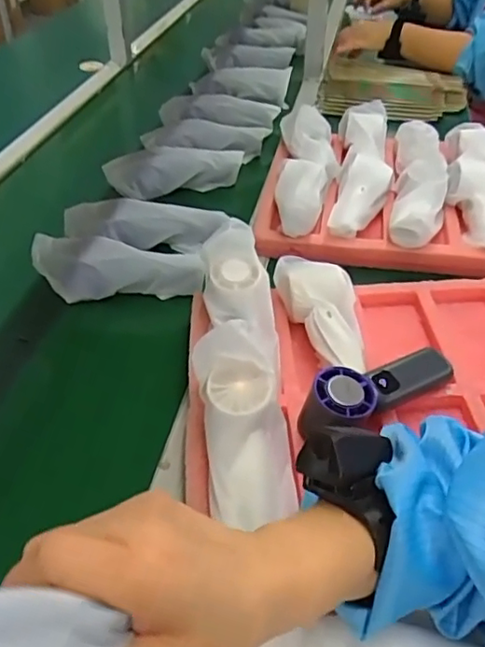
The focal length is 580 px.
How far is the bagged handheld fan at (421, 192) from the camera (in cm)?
80.5
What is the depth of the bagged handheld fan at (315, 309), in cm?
60.1
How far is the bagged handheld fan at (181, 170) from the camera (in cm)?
86.0
